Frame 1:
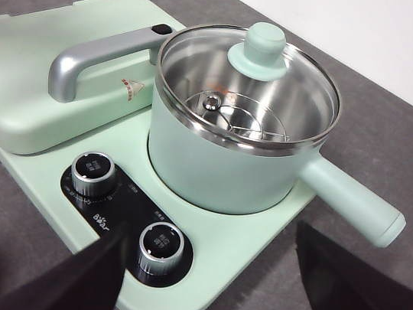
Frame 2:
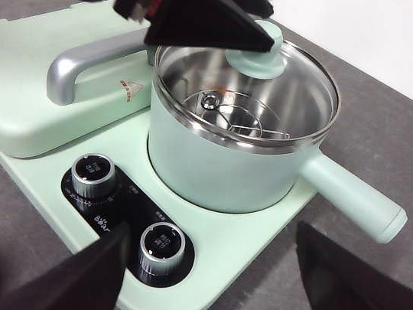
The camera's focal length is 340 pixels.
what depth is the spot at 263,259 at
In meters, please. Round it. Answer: Roughly 0.34 m.
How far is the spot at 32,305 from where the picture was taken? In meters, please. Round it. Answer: Roughly 0.07 m.
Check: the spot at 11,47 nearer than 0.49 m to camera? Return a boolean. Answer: True
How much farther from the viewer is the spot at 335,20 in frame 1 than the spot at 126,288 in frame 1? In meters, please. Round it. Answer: Roughly 0.41 m.
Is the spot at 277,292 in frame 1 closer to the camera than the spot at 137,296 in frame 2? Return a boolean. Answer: False
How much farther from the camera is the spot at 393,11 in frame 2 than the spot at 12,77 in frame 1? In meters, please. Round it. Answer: 0.27 m.
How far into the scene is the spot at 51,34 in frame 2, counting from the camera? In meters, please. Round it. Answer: Roughly 0.37 m.
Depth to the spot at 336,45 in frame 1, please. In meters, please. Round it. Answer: Roughly 0.67 m.
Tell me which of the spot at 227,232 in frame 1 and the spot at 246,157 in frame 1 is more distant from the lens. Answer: The spot at 227,232 in frame 1.
